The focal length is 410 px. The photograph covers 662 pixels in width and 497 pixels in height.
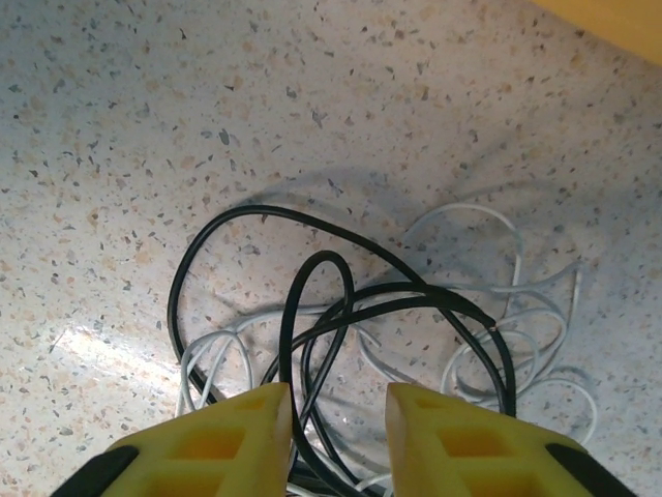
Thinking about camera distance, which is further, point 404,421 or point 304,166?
point 304,166

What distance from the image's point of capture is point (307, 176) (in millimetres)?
137

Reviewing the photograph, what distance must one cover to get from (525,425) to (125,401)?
0.436 feet

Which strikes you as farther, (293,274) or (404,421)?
(293,274)

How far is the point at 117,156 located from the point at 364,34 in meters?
0.091

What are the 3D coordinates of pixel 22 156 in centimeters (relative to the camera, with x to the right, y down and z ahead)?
(-10.1, -3.1, 13.0)

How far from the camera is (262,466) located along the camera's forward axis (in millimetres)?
62

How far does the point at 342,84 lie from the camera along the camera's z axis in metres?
0.134

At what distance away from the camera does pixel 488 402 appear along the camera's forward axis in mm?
152

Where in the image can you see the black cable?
(260, 207)

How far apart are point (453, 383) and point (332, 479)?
0.055m

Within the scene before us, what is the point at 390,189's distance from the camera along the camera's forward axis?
0.458ft

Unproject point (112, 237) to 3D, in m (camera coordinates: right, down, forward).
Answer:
(-0.074, -0.005, 0.136)

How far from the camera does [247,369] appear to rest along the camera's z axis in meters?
0.144

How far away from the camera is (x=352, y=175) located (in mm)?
138

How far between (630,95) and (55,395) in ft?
0.748

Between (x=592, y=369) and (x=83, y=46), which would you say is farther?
(x=592, y=369)

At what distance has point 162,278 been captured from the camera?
13.9 cm

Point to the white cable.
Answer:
[465, 207]
